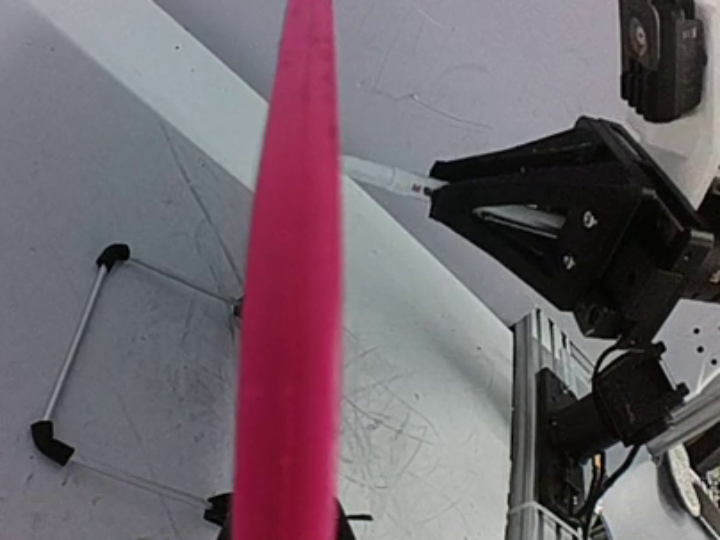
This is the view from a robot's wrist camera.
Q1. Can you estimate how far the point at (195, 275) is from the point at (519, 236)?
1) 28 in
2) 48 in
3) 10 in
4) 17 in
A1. 3

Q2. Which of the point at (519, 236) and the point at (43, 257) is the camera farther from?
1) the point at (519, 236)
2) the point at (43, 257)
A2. 2

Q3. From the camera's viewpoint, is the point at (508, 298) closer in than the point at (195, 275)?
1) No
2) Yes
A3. 1

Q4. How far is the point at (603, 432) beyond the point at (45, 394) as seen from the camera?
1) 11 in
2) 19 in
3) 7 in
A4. 1

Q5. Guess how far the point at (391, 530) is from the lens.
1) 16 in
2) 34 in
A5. 1

